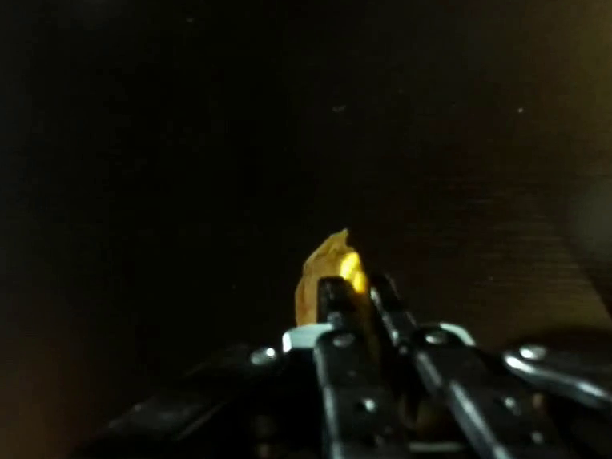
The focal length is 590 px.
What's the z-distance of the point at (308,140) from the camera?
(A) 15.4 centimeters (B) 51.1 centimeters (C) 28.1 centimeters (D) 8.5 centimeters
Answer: (C) 28.1 centimeters
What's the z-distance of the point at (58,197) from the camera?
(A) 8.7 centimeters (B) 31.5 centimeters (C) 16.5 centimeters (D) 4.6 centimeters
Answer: (B) 31.5 centimeters
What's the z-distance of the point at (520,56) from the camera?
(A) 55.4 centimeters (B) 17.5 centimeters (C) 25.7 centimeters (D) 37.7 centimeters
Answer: (C) 25.7 centimeters
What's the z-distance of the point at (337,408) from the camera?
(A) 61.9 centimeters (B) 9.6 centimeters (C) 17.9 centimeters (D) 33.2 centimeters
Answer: (B) 9.6 centimeters
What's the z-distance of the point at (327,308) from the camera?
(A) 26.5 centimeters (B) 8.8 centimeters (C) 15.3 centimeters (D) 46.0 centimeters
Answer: (C) 15.3 centimeters
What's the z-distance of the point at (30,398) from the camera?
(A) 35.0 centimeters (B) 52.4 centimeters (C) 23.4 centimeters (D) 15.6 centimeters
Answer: (A) 35.0 centimeters
